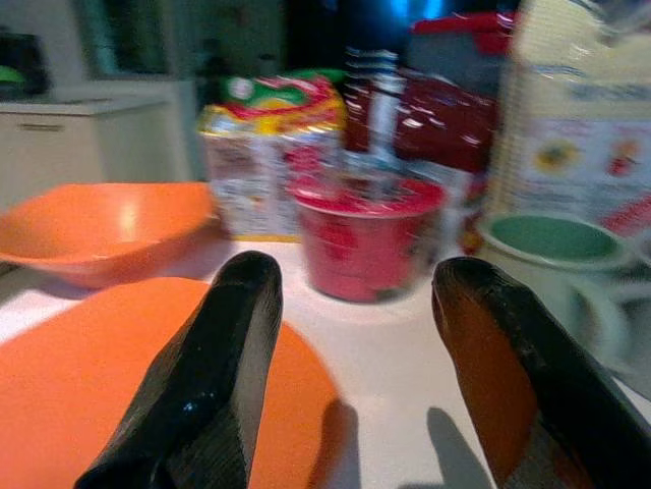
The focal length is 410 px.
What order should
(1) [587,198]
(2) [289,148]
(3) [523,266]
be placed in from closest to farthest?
(3) [523,266] → (1) [587,198] → (2) [289,148]

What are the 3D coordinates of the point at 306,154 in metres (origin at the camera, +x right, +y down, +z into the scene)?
(-0.016, -0.084, 0.408)

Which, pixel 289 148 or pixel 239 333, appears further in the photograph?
pixel 289 148

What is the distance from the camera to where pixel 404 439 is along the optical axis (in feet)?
0.715

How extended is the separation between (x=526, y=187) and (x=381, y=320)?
0.478 feet

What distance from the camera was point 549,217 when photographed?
293mm

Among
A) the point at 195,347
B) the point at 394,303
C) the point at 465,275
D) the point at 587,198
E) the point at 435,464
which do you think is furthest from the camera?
the point at 394,303

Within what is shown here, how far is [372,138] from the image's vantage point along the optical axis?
0.395 metres

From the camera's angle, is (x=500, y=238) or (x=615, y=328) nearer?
(x=615, y=328)

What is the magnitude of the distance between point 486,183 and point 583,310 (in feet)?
0.549

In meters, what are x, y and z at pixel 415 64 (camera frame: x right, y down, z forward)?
(0.101, -0.190, 0.448)

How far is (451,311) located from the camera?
92 millimetres

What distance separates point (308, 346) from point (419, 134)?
219 mm

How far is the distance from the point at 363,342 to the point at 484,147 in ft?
0.650

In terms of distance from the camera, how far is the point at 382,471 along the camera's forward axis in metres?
0.201

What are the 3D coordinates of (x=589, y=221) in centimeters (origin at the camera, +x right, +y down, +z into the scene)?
(19.1, -1.2, 29.2)

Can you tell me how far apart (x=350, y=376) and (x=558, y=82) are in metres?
0.235

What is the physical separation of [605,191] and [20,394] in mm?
394

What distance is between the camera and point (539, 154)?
0.289 metres

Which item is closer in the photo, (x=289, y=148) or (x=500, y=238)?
(x=500, y=238)

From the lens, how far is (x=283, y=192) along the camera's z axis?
1.389ft

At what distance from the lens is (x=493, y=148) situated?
0.355m

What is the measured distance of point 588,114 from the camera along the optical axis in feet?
0.881
